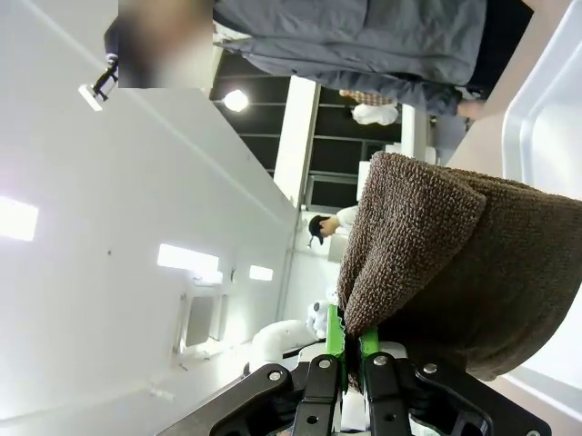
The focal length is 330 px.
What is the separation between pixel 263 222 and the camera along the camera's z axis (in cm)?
431.1

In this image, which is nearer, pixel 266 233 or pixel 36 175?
pixel 36 175

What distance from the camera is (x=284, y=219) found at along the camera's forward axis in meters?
5.081

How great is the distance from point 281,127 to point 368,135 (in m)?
1.505

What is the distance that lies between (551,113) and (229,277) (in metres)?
3.450

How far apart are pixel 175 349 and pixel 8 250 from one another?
1777mm

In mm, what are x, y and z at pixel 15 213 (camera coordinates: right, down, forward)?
(-1293, -67, 1209)

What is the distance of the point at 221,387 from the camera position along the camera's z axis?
350.2 centimetres

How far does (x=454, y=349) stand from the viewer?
0.128 m

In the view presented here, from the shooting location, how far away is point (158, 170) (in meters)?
2.305

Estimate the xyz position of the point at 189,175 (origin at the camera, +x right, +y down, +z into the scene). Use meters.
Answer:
(-0.813, -0.441, 2.702)

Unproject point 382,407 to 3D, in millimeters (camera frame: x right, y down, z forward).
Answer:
(25, 46, 74)

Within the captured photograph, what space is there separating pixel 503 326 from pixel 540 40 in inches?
15.36

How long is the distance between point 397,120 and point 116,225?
4.635 meters

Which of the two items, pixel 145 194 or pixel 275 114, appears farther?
pixel 275 114

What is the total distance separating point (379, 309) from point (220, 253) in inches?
128.77

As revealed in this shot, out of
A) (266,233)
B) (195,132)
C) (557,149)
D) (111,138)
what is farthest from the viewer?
(266,233)

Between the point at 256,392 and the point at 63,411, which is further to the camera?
the point at 63,411

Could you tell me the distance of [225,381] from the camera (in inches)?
142.22

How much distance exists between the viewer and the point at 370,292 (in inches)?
4.50

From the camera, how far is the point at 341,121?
18.238 ft

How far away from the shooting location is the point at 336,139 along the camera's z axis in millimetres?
5570

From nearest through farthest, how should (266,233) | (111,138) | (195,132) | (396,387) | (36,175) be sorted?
(396,387) → (36,175) → (111,138) → (195,132) → (266,233)
